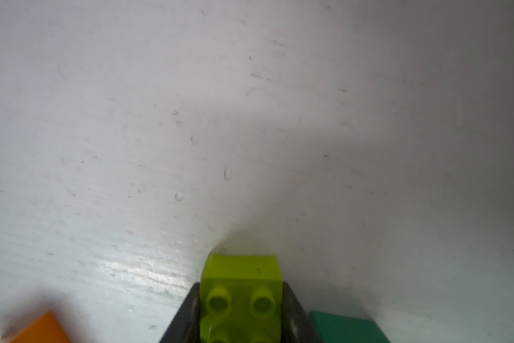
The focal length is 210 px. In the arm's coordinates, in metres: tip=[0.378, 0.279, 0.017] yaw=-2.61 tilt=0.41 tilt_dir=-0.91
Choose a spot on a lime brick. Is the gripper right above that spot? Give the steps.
Lime brick: at (241, 308)
Spot straight below the gripper: (241, 294)
Offset right in the image ≈ 0.002 m
Offset up in the image ≈ 0.005 m, ignoring height (the point only appears below the landing spot because of the viewpoint)
Image right, in the arm's axes = (cos(yaw), sin(yaw)) = (cos(-2.61), sin(-2.61)) = (-0.862, -0.507)
Image up, in the arm's axes = (-sin(yaw), cos(yaw)) = (0.507, -0.862)
Move = offset right · image right + offset up · image up = 0.002 · (-0.862, -0.507) + 0.005 · (0.507, -0.862) = (0.001, -0.005) m
New position = tip + move = (0.378, 0.279) + (0.001, -0.005) = (0.379, 0.274) m
Length of the move = √(0.001² + (-0.005)²) = 0.005 m
Lined up (within 0.02 m)? 0.005 < 0.02, so yes
